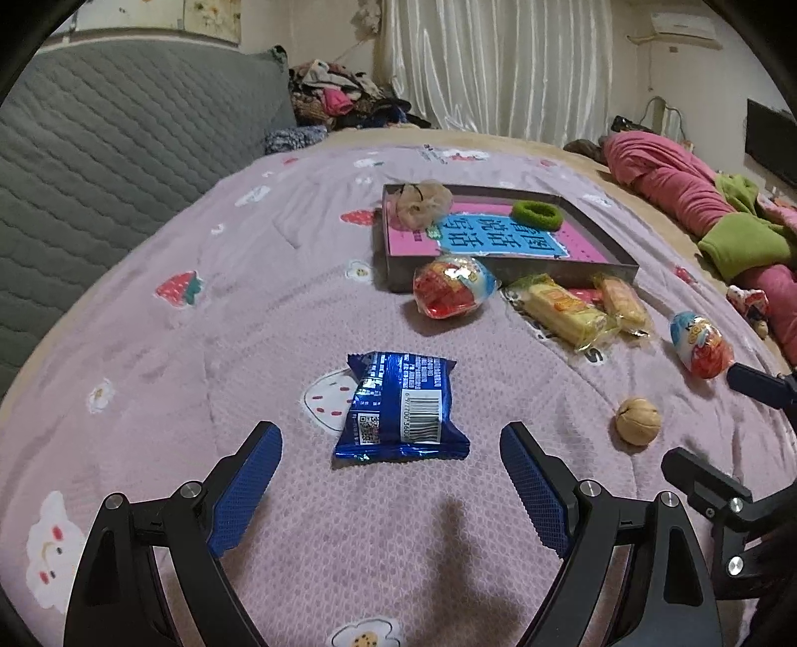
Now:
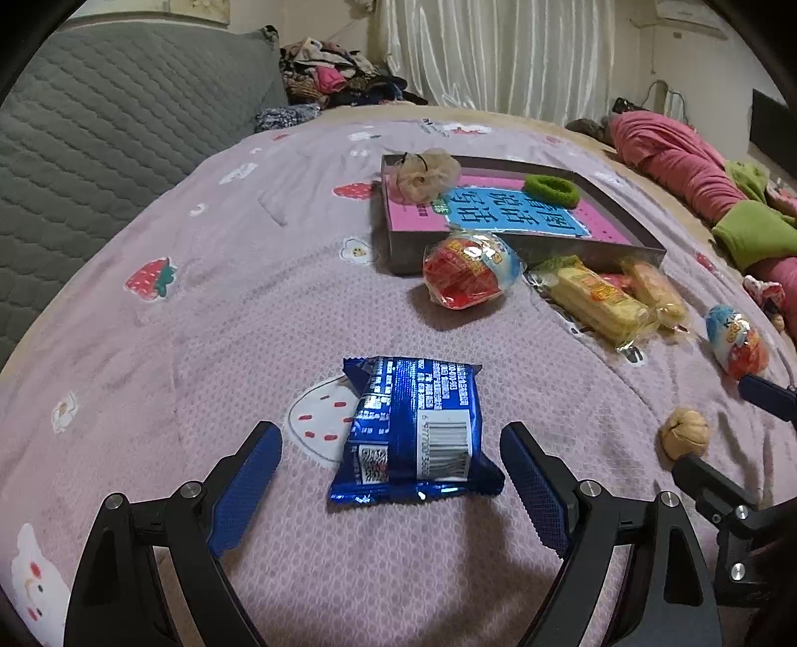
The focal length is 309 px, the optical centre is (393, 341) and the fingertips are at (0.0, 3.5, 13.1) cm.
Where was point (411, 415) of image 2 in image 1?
[397, 393]
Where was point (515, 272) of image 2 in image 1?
[490, 289]
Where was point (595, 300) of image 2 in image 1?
[558, 310]
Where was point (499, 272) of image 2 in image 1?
[475, 289]
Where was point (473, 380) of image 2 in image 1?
[447, 371]
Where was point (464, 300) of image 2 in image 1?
[445, 312]
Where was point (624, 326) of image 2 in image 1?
[582, 331]
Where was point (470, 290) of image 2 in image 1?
[450, 303]
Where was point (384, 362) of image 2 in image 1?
[378, 355]
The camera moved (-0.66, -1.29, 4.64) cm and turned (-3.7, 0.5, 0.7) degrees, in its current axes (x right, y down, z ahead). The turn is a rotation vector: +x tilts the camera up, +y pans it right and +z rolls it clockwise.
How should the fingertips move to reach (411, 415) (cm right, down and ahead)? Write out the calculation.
Match in image 1: (397, 393)
Lens distortion: small
Without the rotation = (397, 393) rotated by (3.7, -0.5, -0.7) degrees = (395, 373)
Disparity in y = 373 − 415 = -42 px
Pixels from centre = 373 − 341 = 32 px
Depth = (focal length × move down − pixels from centre × move ahead) / disparity = (309 × (-1.29) − 32 × 4.64) / (-42) = (-398.61 − 148.48) / (-42) = -547.09 / (-42) = 13.0 cm
Right of the camera = (x − centre x) × depth / focal length = (411 − 393) × 13.0 / 309 = 0.8 cm
Down from the camera = (y − centre y) × depth / focal length = (415 − 341) × 13.0 / 309 = 3.1 cm
From the fingertips = (right, down, depth) − fingertips = (0.8, 3.1, 13.0) − (0.0, 3.5, 13.1) = (0.8, -0.4, -0.1) cm
Is that point where the fingertips would close? yes
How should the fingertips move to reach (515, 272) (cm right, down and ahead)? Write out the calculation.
Match in image 1: (490, 289)
Lens distortion: too large to triangulate
Depth by eye ≈ 19.5 cm
Right of the camera ≈ 8.3 cm
Down from the camera ≈ -4.7 cm
From the fingertips = (right, down, depth) − fingertips = (8.3, -4.7, 19.5) − (0.0, 3.5, 13.1) = (8.3, -8.2, 6.4) cm
Is that point where the fingertips would close? no
